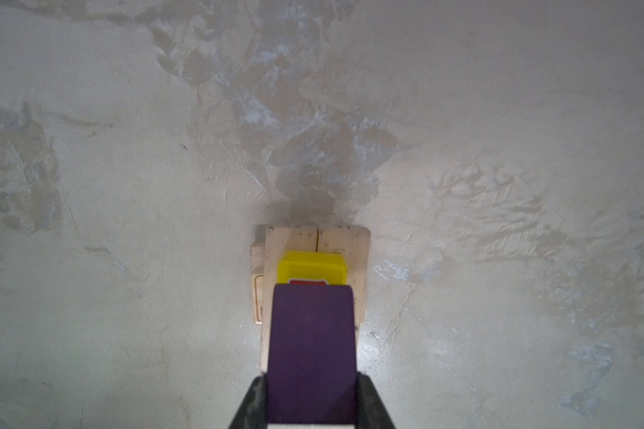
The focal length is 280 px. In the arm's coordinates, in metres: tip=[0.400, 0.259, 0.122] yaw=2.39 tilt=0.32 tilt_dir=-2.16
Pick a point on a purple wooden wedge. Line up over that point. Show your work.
Purple wooden wedge: at (310, 329)
Where the gripper would land: (306, 396)
Offset right in the picture ≈ 0.001 m
Offset up in the picture ≈ 0.022 m
Picture right, in the arm's axes = (cos(yaw), sin(yaw)) = (cos(2.39), sin(2.39)) = (-0.731, 0.683)
Picture up, in the arm's axes = (-sin(yaw), cos(yaw)) = (-0.683, -0.731)
Move = offset right × picture right + offset up × picture up = 0.001 × (-0.731, 0.683) + 0.022 × (-0.683, -0.731) = (-0.016, -0.015) m
New position = tip + move = (0.400, 0.259) + (-0.016, -0.015) = (0.384, 0.244) m
Distance to move = √((-0.016)² + (-0.015)²) = 0.022 m
Lined up already (within 0.02 m)? 0.022 ≥ 0.02, so no
